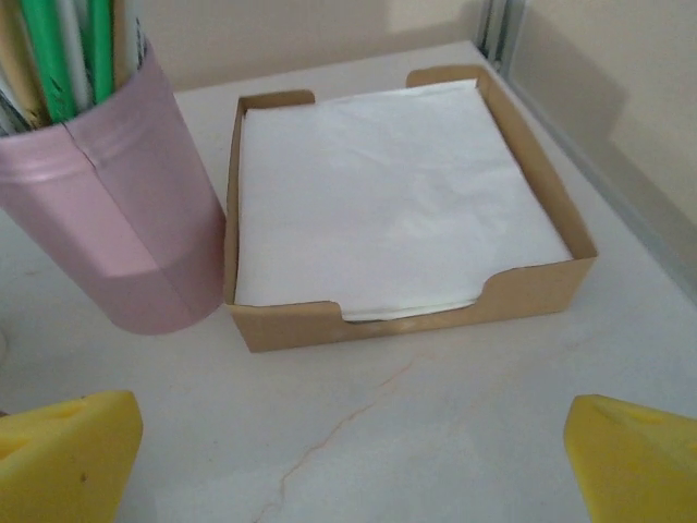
Query: depth of the napkin box near (x=398, y=208)
Result: Close to 280 mm.
Query: depth of point (x=300, y=53)
Result: Close to 485 mm.
Query: depth of point (x=28, y=201)
Result: Close to 189 mm.
Query: depth of point (x=123, y=429)
Result: Close to 89 mm.
Query: depth of point (x=61, y=135)
Result: Close to 169 mm.
Query: depth of point (x=95, y=333)
Result: Close to 289 mm.
Query: Distance from camera: which is greater, point (x=366, y=36) or point (x=331, y=454)?
Result: That's point (x=366, y=36).
